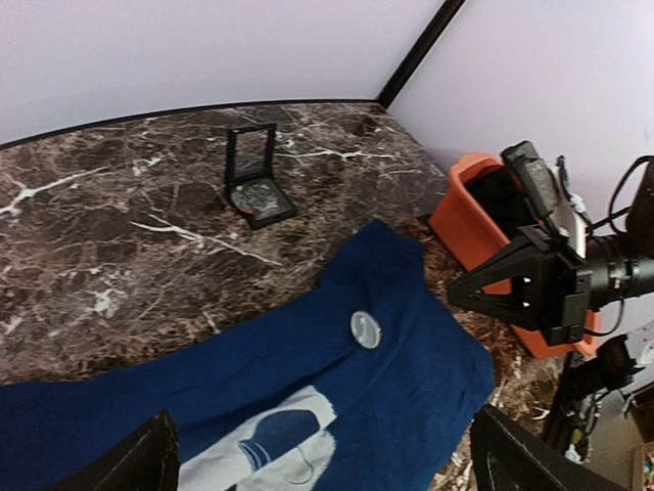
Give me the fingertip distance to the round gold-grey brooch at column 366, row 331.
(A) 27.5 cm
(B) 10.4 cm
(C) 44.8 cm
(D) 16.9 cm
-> (A)
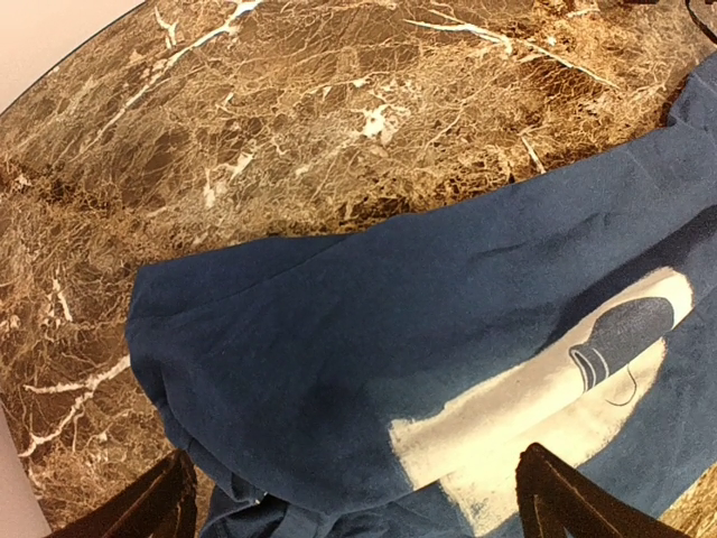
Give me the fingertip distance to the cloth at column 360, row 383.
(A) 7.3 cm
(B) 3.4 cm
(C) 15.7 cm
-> (A)
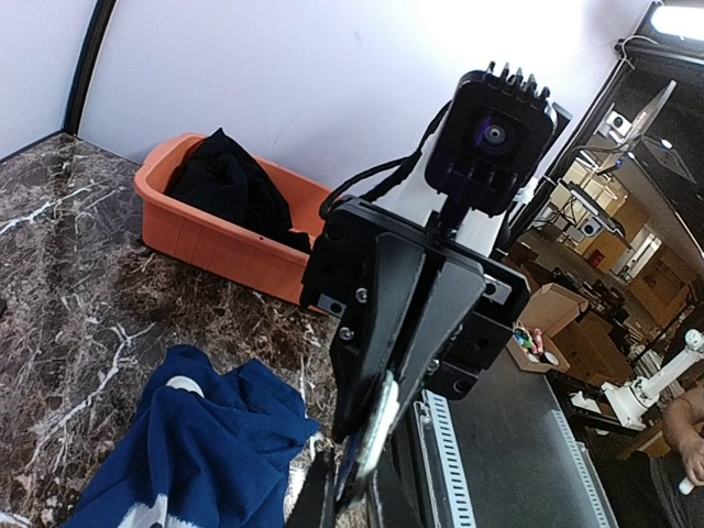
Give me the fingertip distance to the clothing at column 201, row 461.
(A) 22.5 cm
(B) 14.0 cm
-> (A)
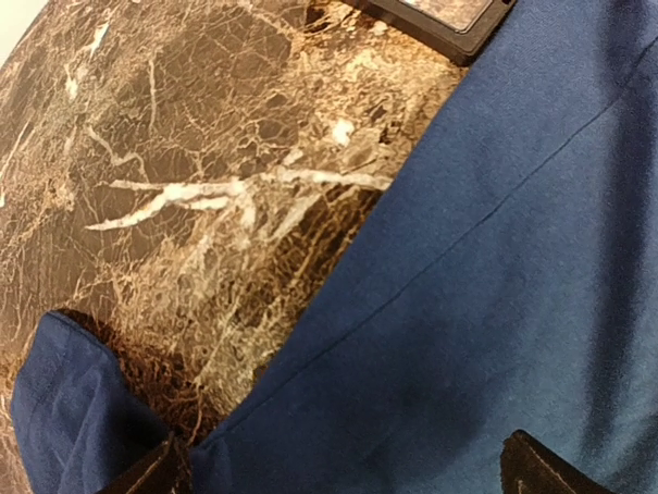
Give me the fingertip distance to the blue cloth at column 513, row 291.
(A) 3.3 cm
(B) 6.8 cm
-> (B)
